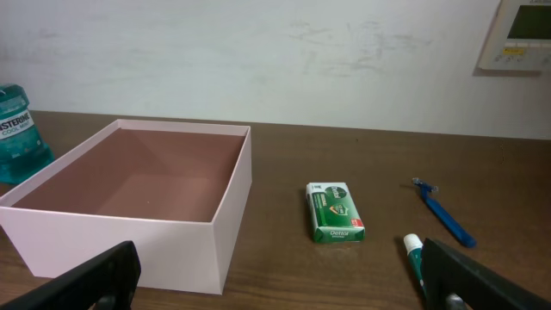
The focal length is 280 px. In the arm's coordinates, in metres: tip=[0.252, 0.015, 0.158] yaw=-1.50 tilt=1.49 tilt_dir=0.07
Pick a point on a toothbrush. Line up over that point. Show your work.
Toothbrush: pixel (427, 189)
Going straight down, the gripper lands: below the picture
Gap right in the picture ≈ 0.227 m
Gap up in the picture ≈ 0.268 m
Picture right, in the arm's axes = (cos(yaw), sin(yaw)) = (cos(-1.50), sin(-1.50)) = (0.071, -0.997)
Picture up, in the arm's axes = (-sin(yaw), cos(yaw)) = (0.997, 0.071)
Move = gap right × picture right + gap up × picture up = 0.227 × (0.071, -0.997) + 0.268 × (0.997, 0.071) = (0.283, -0.207) m
New position = tip + move = (0.252, 0.015) + (0.283, -0.207) = (0.535, -0.192) m
Length of the move = √(0.283² + (-0.207)²) = 0.351 m
Lined up to begin with (within 0.02 m)? 0.351 ≥ 0.02, so no
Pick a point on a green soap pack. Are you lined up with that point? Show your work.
Green soap pack: pixel (337, 223)
Going straight down, the gripper lands: below the picture
Gap right in the picture ≈ 0.075 m
Gap up in the picture ≈ 0.173 m
Picture right, in the arm's axes = (cos(yaw), sin(yaw)) = (cos(-1.50), sin(-1.50)) = (0.071, -0.997)
Picture up, in the arm's axes = (-sin(yaw), cos(yaw)) = (0.997, 0.071)
Move = gap right × picture right + gap up × picture up = 0.075 × (0.071, -0.997) + 0.173 × (0.997, 0.071) = (0.178, -0.062) m
New position = tip + move = (0.252, 0.015) + (0.178, -0.062) = (0.430, -0.047) m
Length of the move = √(0.178² + (-0.062)²) = 0.188 m
Lined up (within 0.02 m)? 0.188 ≥ 0.02, so no
